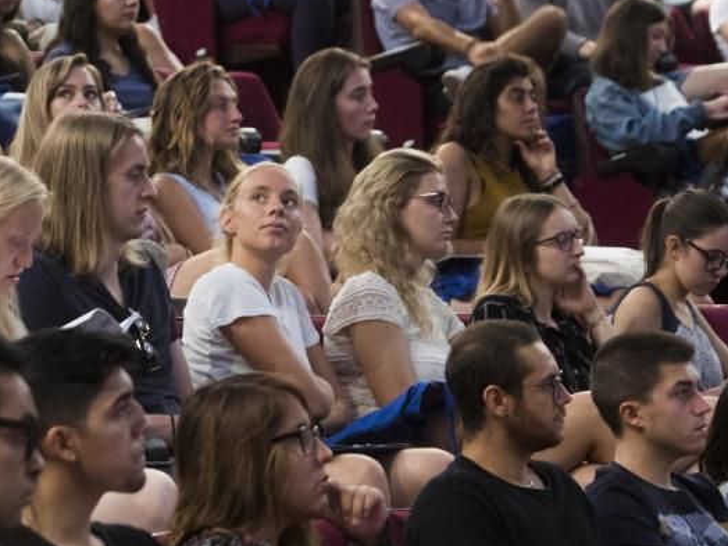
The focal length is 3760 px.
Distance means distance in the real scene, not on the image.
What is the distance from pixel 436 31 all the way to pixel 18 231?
16.0 ft

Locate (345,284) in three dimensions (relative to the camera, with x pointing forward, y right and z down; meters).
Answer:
(6.72, -0.03, 0.02)

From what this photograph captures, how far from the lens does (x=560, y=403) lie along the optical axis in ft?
17.9

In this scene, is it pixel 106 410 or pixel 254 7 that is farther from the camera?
pixel 254 7

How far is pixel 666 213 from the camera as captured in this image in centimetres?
758

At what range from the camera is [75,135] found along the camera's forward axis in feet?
19.8

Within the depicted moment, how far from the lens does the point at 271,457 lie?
4682mm

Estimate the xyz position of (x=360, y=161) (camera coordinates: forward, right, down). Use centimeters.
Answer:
(832, -1, -25)

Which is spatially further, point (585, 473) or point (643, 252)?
point (643, 252)

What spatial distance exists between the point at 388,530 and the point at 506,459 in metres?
0.32

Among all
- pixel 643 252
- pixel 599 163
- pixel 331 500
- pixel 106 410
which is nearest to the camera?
pixel 106 410

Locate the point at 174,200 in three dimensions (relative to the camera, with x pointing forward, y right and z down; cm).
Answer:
(744, -38, -14)

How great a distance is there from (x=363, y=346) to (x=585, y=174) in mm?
3362

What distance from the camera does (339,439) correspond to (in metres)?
6.09

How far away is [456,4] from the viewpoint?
10432mm

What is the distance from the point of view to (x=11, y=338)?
533 centimetres

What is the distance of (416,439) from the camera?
6.18m

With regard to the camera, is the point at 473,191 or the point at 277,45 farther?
the point at 277,45

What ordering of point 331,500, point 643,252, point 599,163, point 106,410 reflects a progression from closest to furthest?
point 106,410 → point 331,500 → point 643,252 → point 599,163

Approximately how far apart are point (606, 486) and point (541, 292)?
43.5 inches

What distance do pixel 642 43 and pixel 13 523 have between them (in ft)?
20.7

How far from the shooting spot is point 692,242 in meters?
7.45

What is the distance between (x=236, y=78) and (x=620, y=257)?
5.02 feet
